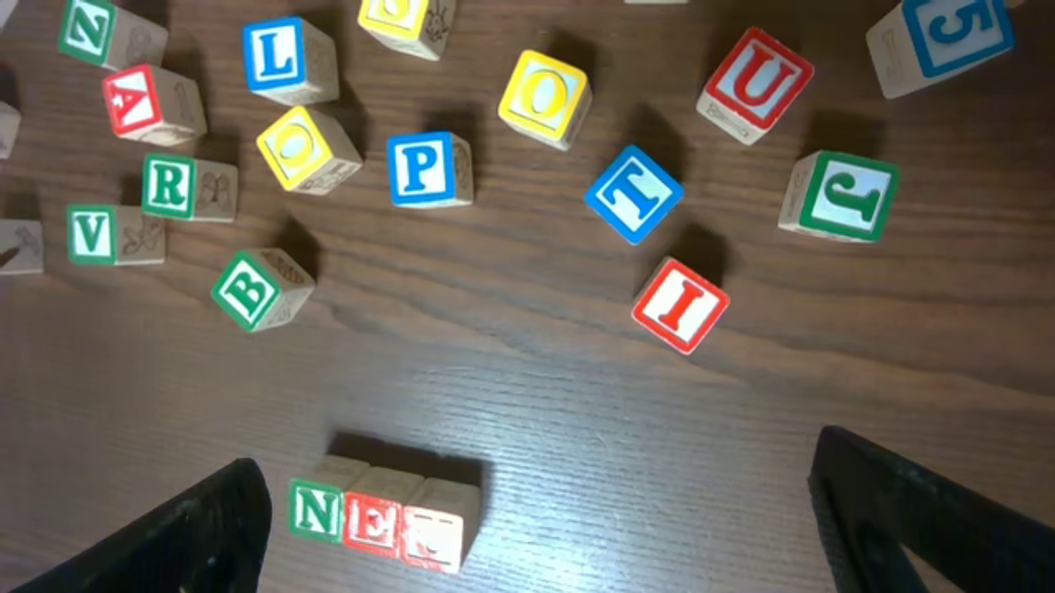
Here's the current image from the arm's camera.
Determine the physical width of the yellow-faced cube @ (305,147). 3.7 centimeters or so.
How wide must the gripper open to fit around the red-lettered cube @ (679,307)? Somewhere near 3.2 centimeters.
How much distance separates the camera from the red-lettered cube @ (679,307)? 21.7 centimeters or so.
Estimate the camera's range to the yellow-faced cube @ (305,147). 24.3 centimeters from the camera.
